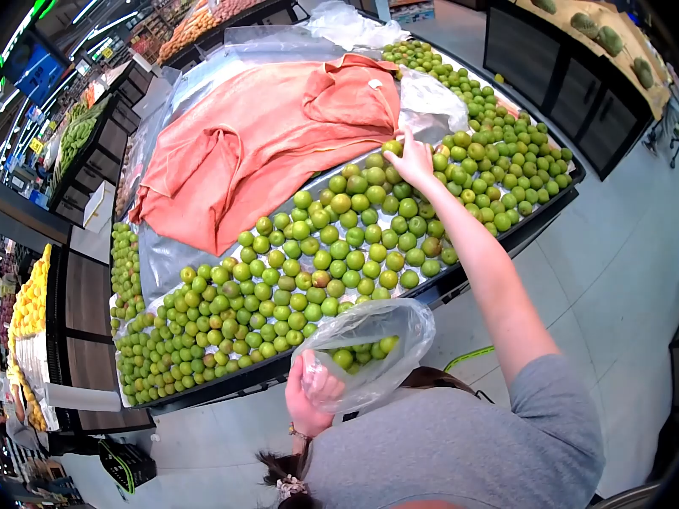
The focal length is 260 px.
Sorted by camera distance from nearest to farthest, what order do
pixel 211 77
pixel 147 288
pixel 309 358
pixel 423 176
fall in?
1. pixel 309 358
2. pixel 423 176
3. pixel 211 77
4. pixel 147 288

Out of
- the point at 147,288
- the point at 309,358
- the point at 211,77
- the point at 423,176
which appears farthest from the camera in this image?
the point at 147,288

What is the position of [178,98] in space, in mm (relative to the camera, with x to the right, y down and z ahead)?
(-448, -442, 534)

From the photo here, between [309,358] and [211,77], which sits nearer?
[309,358]

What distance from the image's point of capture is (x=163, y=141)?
55.0 centimetres

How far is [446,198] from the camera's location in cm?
38.7

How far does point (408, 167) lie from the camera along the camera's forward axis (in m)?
0.443

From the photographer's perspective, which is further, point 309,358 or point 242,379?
point 242,379

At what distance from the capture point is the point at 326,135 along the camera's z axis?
0.538 meters

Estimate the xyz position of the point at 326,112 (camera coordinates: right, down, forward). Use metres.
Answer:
(-0.027, -0.313, 0.516)

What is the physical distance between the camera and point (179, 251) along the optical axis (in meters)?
0.584

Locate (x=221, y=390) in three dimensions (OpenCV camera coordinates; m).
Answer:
(-0.317, 0.370, 0.589)

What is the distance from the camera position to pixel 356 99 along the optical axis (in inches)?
21.08

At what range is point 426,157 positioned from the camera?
18.64 inches

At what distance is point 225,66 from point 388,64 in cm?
48.5

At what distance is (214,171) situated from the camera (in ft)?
1.803

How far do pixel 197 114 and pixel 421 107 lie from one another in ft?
1.826

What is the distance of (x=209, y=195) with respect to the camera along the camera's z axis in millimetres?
544

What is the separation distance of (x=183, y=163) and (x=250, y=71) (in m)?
0.291

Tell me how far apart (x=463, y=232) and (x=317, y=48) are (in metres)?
0.787

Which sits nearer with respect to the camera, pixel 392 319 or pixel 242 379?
pixel 392 319

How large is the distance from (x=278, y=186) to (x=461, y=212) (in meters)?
0.381

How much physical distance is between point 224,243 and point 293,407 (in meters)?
0.410
